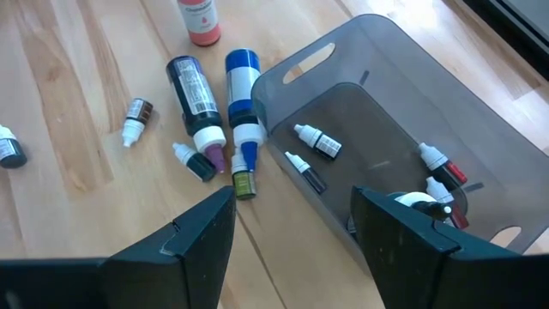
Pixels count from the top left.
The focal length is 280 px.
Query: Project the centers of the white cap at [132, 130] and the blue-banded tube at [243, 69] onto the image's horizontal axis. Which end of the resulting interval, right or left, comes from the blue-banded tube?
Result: right
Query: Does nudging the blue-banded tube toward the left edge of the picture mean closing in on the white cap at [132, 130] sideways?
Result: yes
